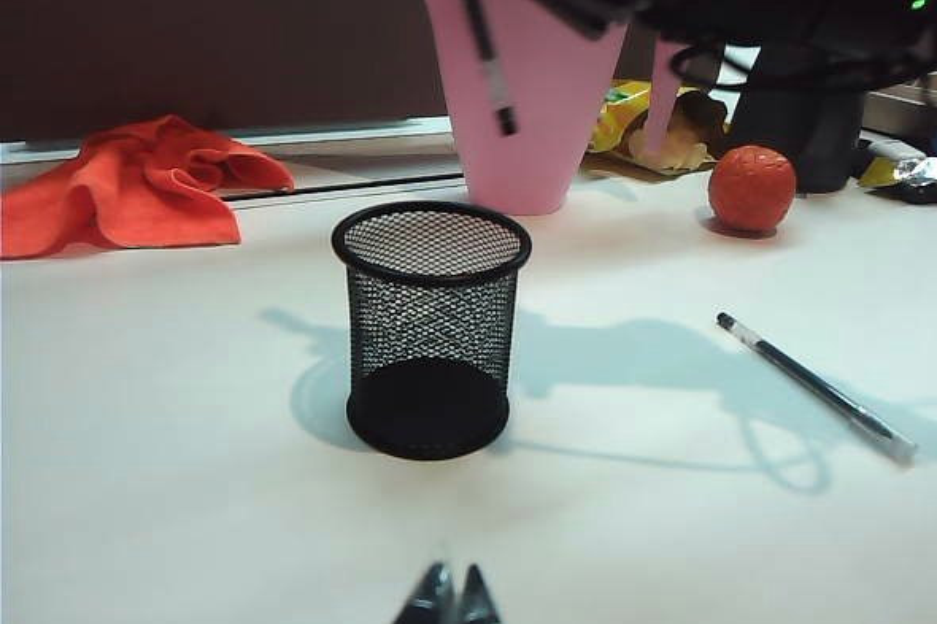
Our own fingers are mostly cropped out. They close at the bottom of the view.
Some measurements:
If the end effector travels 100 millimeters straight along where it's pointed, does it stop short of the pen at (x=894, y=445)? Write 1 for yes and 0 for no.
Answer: 1
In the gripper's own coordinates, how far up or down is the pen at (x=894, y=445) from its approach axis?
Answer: Down: 17.2 centimeters
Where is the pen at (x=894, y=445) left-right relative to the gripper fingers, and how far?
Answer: Right: 20.4 centimeters
